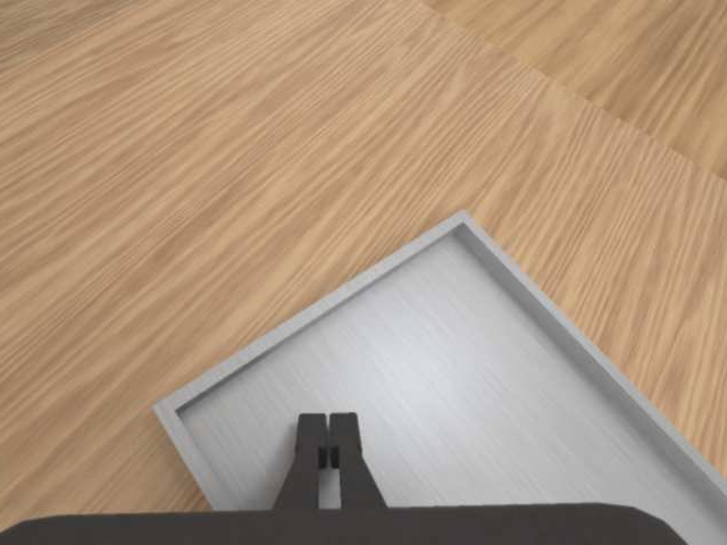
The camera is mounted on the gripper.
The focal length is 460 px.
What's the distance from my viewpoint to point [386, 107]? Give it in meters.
0.246 m
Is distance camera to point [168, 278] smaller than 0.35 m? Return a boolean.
True
